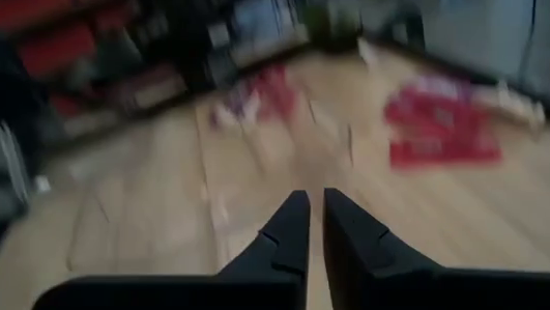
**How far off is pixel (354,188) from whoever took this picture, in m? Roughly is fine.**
0.37 m

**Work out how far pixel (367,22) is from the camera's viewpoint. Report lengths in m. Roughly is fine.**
0.68 m

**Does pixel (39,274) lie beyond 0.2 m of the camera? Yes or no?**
yes

